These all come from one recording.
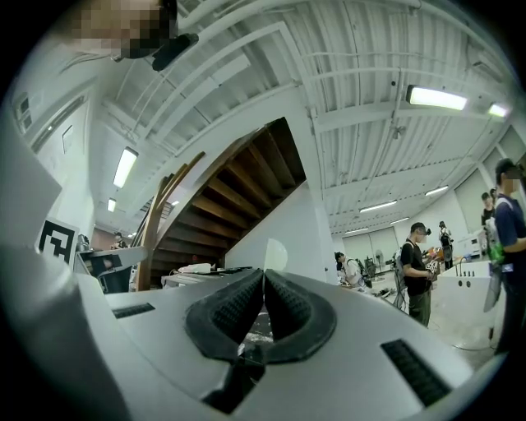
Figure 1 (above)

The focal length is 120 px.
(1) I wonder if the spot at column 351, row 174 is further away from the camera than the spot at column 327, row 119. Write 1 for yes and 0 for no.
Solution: 1
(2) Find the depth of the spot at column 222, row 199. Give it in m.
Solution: 1.49
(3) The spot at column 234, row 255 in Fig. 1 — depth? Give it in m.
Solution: 2.24
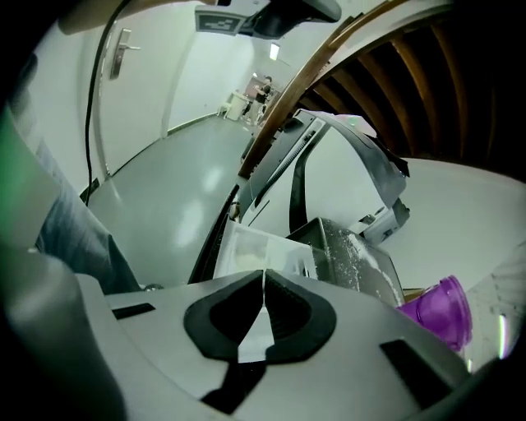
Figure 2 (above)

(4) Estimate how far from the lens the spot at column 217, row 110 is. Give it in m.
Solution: 2.85
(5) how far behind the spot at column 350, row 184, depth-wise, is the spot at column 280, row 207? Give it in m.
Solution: 0.22
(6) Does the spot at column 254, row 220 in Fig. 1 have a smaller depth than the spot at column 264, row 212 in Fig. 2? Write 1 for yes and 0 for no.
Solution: 0
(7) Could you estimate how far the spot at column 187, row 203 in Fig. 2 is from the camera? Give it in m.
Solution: 1.22
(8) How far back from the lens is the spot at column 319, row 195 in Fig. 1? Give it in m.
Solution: 2.38
